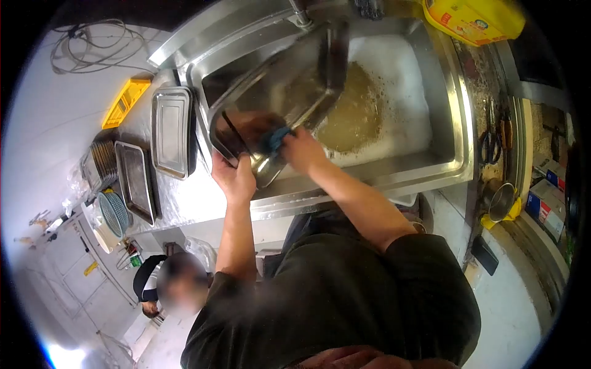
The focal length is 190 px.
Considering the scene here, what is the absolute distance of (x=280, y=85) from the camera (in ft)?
2.239

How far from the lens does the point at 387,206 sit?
0.326 m

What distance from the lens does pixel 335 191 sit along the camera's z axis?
1.218 ft

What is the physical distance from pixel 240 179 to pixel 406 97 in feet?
1.867

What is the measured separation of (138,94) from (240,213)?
68.4cm

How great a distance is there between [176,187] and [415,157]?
2.912 ft

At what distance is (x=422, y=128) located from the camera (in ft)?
1.657

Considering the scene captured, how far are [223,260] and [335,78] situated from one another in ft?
1.786

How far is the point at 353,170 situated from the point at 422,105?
344mm

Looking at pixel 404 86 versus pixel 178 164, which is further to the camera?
pixel 178 164

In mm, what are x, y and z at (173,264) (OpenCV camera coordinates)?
(-1376, 870, 1840)

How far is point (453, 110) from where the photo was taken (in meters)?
0.317

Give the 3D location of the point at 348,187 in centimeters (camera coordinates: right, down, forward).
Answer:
(11.5, -0.8, 35.5)

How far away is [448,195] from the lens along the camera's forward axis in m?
0.674

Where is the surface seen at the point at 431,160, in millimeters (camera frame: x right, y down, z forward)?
(528, -114, 551)

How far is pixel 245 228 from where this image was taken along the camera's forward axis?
0.353m

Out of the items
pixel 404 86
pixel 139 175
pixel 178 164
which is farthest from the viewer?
pixel 139 175

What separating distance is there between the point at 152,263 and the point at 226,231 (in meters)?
2.047

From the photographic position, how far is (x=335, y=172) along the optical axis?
374 millimetres

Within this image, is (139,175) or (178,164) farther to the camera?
(139,175)

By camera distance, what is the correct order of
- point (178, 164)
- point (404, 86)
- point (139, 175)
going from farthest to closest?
point (139, 175), point (178, 164), point (404, 86)

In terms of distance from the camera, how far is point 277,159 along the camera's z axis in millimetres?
465
